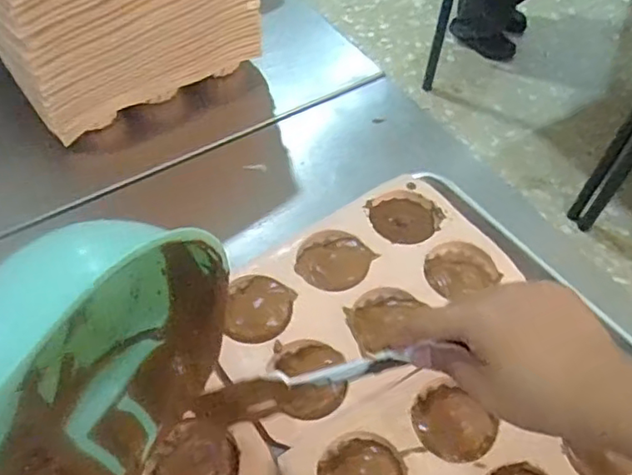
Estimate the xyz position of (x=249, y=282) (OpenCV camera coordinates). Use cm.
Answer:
(-6.2, 4.1, 55.1)

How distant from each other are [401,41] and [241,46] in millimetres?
1417

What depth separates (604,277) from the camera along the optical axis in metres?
1.572

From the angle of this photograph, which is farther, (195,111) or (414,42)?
(414,42)

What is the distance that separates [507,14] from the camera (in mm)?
1903

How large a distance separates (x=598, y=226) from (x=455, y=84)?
66.9cm

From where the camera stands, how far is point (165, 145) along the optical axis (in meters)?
0.777

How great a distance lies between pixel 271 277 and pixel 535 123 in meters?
1.409

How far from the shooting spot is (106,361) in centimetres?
40.2

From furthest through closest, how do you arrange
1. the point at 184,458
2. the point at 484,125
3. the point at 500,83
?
the point at 500,83, the point at 484,125, the point at 184,458

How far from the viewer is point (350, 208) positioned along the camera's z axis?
1.997 feet

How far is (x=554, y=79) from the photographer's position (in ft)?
6.665

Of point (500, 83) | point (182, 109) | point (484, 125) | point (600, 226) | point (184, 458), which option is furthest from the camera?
point (500, 83)

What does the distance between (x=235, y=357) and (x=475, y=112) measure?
4.952ft

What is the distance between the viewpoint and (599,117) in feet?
5.807

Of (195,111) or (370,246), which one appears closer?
(370,246)

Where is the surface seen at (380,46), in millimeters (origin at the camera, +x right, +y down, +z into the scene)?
(227, -678, 2104)

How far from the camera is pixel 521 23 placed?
192.9 centimetres

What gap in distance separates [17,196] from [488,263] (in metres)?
0.561

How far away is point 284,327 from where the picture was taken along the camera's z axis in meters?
0.528

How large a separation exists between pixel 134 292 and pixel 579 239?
4.695 feet

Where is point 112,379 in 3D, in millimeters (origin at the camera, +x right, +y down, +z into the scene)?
(-138, 96, 401)
